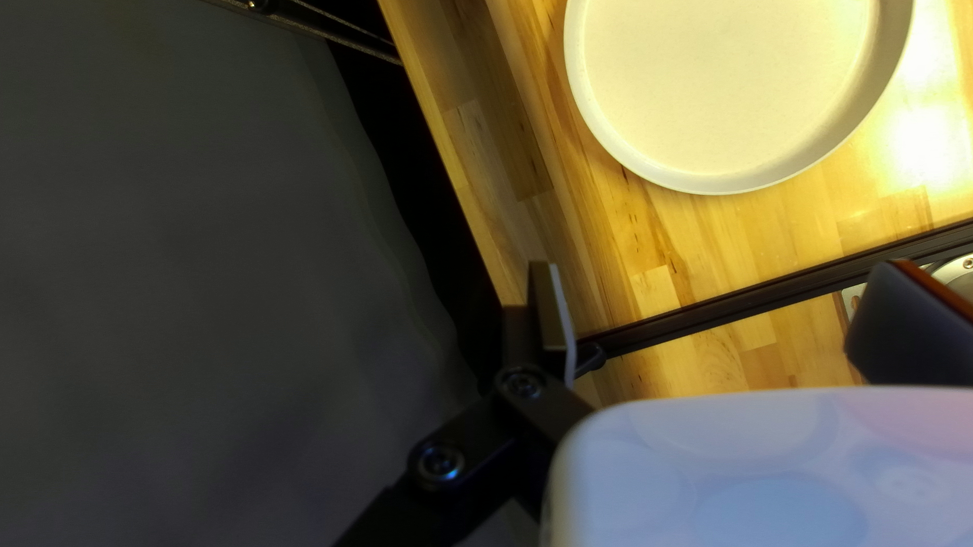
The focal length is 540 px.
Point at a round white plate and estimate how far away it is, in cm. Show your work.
Position in the image: (719, 91)
Edges: (573, 97), (879, 97)
Span in pixels = 879 - 573 = 306 px
True span ~ 22.6 cm
Depth = focal length * true span / span in pixels = 540 * 22.6 / 306 = 39.9 cm
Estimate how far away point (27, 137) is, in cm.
31.4
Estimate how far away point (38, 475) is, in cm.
27.1
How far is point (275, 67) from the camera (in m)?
0.525
